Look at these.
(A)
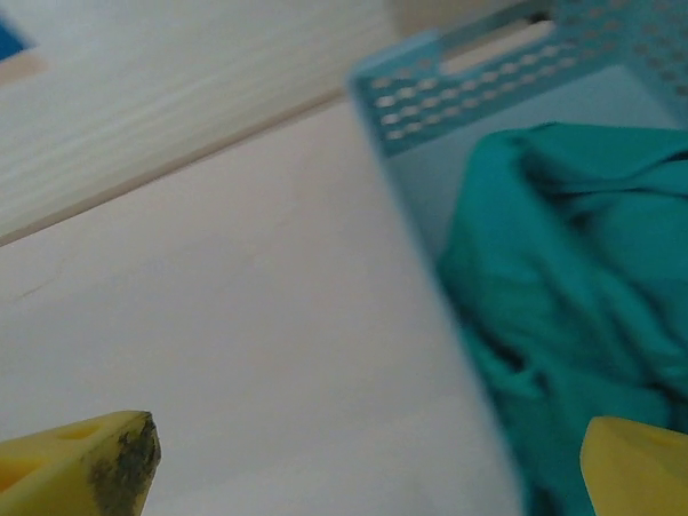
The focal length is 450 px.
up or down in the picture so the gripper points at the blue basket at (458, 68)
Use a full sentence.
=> Seen from the hand camera, aiming at the blue basket at (458, 68) calls for a shift up.
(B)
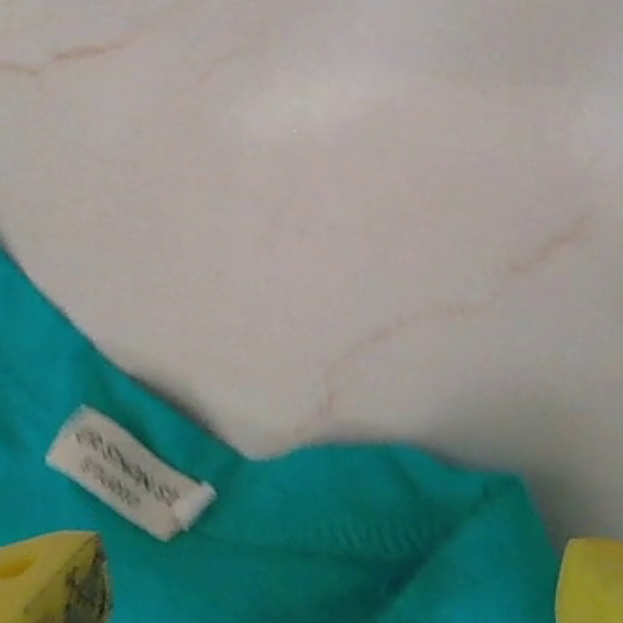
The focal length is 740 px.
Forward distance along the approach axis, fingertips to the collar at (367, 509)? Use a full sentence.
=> Measured along the approach axis, the fingertips are short of the collar at (367, 509) by 0.048 meters.
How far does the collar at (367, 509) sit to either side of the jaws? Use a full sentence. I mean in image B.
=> Compared with the fingertips, the collar at (367, 509) sits off to the side by 0.007 meters to the right.
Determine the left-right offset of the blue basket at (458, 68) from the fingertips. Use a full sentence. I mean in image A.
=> The left/right displacement of the blue basket at (458, 68) relative to the tool tip is 0.061 meters to the right.
